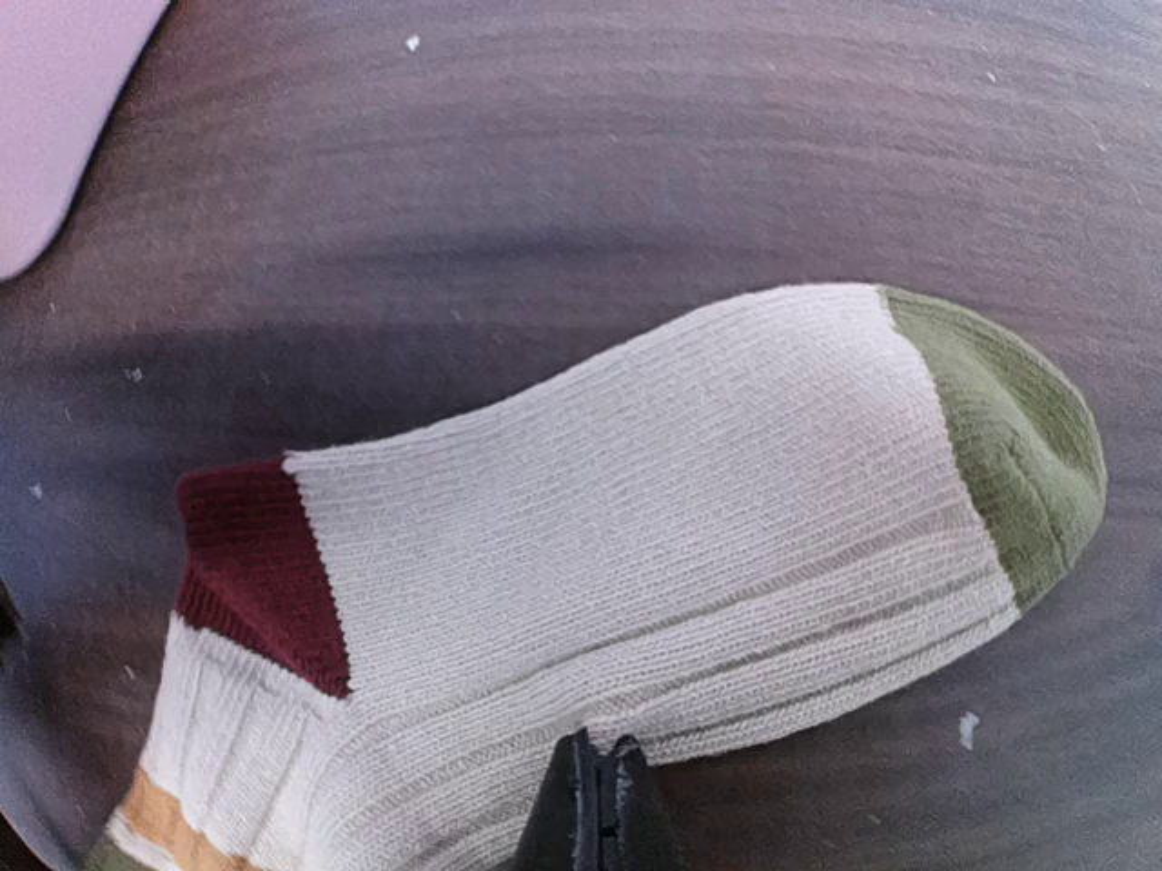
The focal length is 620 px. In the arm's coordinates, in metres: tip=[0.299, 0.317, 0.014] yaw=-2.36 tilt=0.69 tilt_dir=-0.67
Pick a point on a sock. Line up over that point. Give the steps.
Sock: at (772, 508)
Going straight down, the gripper lands at: (602, 754)
Offset right in the picture ≈ 0.029 m
Offset up in the picture ≈ 0.042 m
Picture right, in the arm's axes = (cos(yaw), sin(yaw)) = (cos(-2.36), sin(-2.36)) = (-0.710, -0.704)
Picture up, in the arm's axes = (-sin(yaw), cos(yaw)) = (0.704, -0.710)
Move = offset right × picture right + offset up × picture up = 0.029 × (-0.710, -0.704) + 0.042 × (0.704, -0.710) = (0.009, -0.050) m
Target = tip + move = (0.299, 0.317) + (0.009, -0.050) = (0.308, 0.267) m
Length of the move = √(0.009² + (-0.050)²) = 0.051 m
Lined up before moving (within 0.02 m)? 0.051 ≥ 0.02, so no
